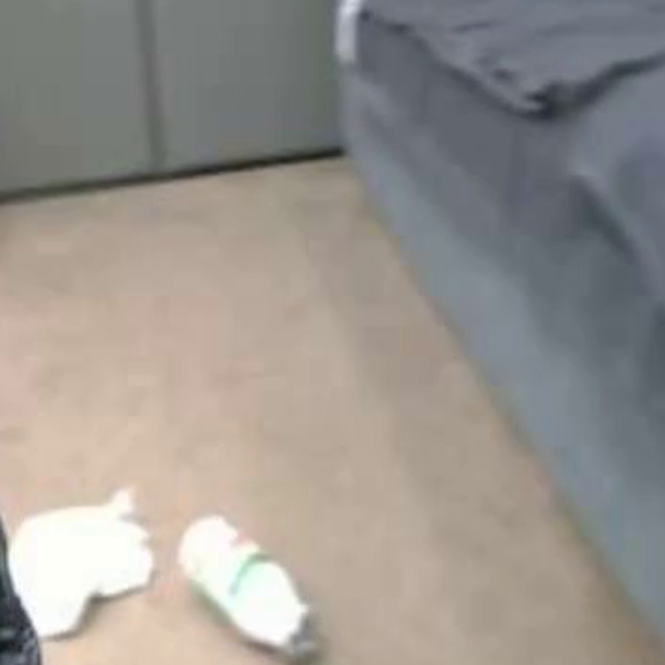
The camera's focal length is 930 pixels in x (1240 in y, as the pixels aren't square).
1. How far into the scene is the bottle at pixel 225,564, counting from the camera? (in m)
0.78 meters, roughly.
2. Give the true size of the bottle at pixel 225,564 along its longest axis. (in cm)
Around 15 centimeters long.
